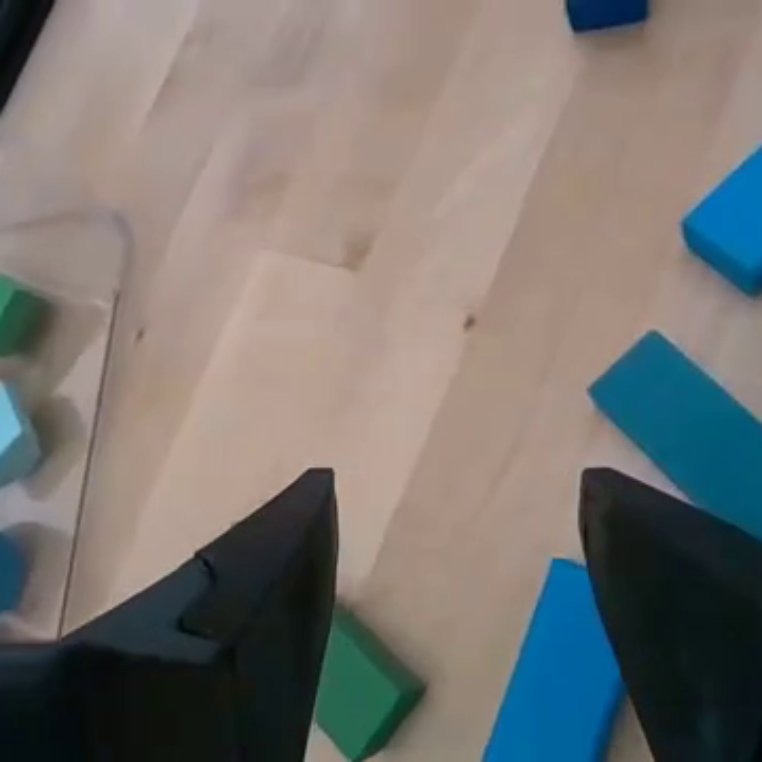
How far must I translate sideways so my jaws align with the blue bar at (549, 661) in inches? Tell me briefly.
From here, 1 inch to the right.
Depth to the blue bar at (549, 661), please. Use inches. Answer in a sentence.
I'd estimate 7 inches.
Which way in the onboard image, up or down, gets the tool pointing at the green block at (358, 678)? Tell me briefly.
Direction: down.
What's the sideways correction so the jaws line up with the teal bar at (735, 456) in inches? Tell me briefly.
About 3 inches to the right.
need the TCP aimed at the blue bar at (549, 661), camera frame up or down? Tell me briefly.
In the picture, down.
